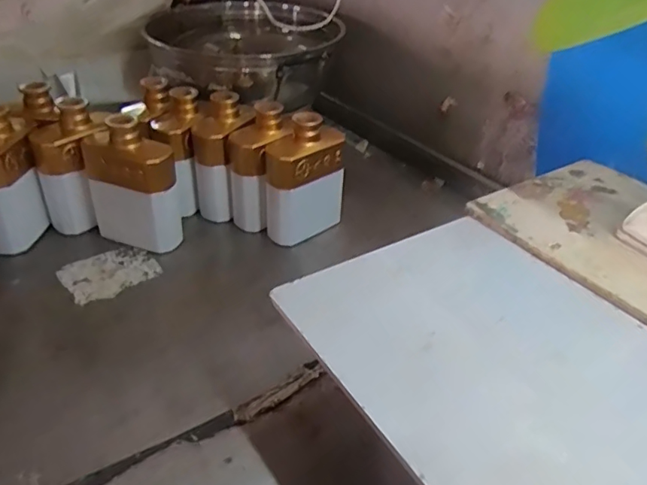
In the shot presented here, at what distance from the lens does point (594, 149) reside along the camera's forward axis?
2.020 feet

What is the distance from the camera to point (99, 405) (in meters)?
0.504

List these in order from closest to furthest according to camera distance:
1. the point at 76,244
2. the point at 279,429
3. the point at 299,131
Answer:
the point at 279,429 → the point at 299,131 → the point at 76,244

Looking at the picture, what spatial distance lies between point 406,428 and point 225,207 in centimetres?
36.9

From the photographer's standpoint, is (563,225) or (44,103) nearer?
(563,225)

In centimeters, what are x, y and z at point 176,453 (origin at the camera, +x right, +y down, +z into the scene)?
(-12.7, 18.2, 44.4)

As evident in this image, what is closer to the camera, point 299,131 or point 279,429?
point 279,429

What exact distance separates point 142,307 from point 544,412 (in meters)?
0.460

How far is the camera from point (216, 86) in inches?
28.74

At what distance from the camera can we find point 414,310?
0.520 metres

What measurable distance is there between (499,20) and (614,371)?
45.6 centimetres

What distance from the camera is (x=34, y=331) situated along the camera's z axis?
56.5 cm

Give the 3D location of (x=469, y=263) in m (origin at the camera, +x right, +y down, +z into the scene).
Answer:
(0.147, 0.021, 0.513)

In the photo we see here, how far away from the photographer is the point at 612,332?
1.712ft

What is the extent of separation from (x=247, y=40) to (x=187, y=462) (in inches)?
26.01

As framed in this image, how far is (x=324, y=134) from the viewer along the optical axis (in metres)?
0.619

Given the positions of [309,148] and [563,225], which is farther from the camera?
[309,148]

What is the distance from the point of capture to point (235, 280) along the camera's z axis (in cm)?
62.2

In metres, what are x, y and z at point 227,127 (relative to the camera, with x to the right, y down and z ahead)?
(-0.125, -0.150, 0.665)

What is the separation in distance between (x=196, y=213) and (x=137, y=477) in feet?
1.244

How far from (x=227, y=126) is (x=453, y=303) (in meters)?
0.363

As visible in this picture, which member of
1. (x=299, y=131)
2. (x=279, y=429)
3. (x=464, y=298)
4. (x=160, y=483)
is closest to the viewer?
(x=160, y=483)

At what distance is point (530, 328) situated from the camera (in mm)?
536
